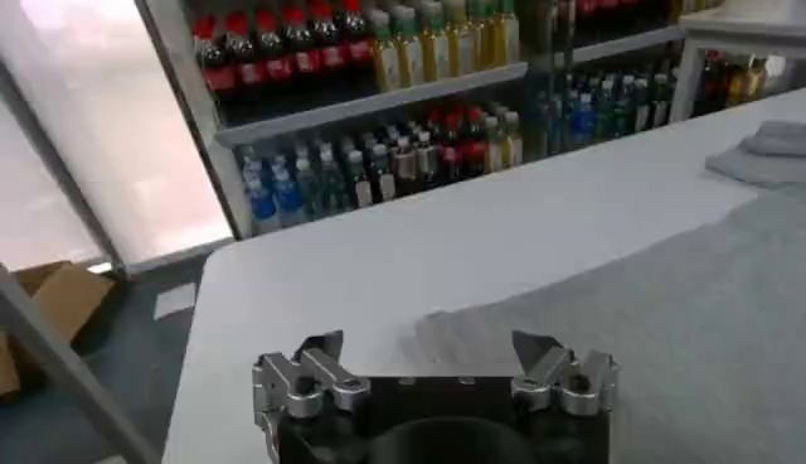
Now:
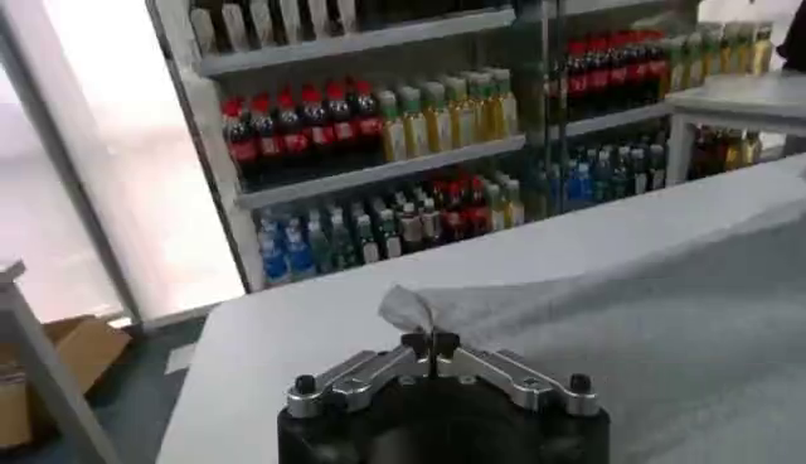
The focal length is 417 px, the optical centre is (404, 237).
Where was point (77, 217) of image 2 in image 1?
[37, 156]
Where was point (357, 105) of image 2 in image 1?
[345, 26]
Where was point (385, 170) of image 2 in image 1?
[378, 101]
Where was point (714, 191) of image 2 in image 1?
[757, 119]
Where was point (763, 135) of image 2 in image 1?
[770, 63]
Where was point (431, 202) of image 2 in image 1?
[426, 136]
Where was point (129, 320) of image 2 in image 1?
[109, 265]
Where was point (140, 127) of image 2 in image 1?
[97, 53]
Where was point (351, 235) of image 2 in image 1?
[342, 171]
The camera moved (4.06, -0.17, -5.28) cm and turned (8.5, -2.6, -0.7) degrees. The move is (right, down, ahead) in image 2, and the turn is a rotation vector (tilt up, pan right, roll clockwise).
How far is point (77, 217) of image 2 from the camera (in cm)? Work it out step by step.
Match in image 1: (37, 156)
Lens distortion: small
Corrected for the turn = (37, 156) rotated by (-8.5, 2.6, 0.7) degrees = (76, 217)
Parallax in x = 76 - 77 = -1 px, too small to triangulate
Estimated depth ≈ 161.6 cm
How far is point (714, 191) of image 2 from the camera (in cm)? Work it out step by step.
Match in image 1: (757, 119)
Lens distortion: small
Corrected for the turn = (757, 119) rotated by (-8.5, 2.6, 0.7) degrees = (780, 185)
Parallax in x = 780 - 714 = 66 px
Pixels from centre = 780 - 404 = 376 px
Depth = (focal length × move right - pixels from centre × move ahead) / parallax = (417 × 4.06 - 376 × (-5.28)) / 66 = (1693.02 - (-1985.28)) / 66 = 3678.3 / 66 = 55.7 cm
